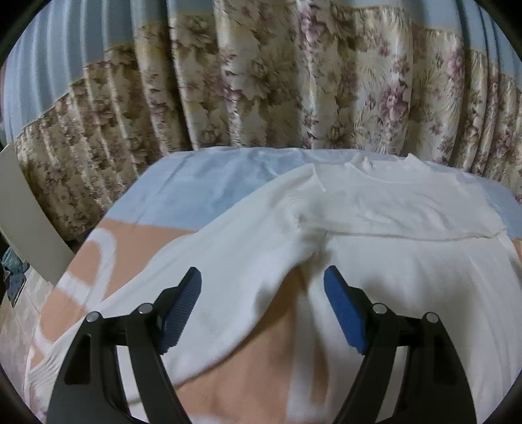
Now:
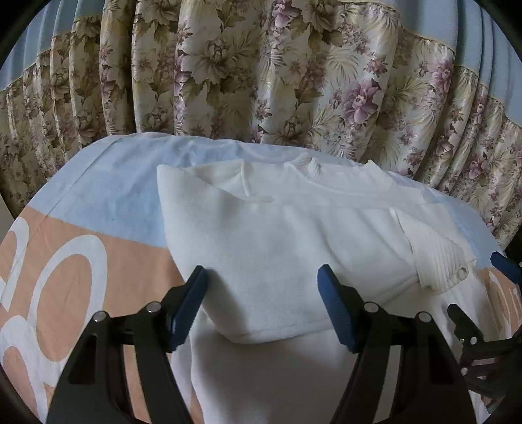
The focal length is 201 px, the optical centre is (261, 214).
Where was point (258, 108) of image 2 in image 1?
[305, 117]
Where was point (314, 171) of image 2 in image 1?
[368, 168]
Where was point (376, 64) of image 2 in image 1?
[400, 64]
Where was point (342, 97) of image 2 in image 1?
[376, 98]
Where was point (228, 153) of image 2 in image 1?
[296, 159]
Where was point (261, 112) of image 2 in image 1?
[309, 120]
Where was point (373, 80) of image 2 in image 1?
[400, 80]
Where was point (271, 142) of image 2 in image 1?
[322, 146]
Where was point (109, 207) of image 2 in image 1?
[207, 210]
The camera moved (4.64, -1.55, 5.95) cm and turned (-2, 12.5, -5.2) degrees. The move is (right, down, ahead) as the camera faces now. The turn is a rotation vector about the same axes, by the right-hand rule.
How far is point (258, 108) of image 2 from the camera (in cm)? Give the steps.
Same point in image 1: (305, 117)
Lens distortion: too large to triangulate
Estimated depth ≈ 48.3 cm
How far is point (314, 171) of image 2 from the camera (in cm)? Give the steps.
Same point in image 1: (368, 168)
Lens distortion: too large to triangulate
Estimated depth ≈ 27.7 cm
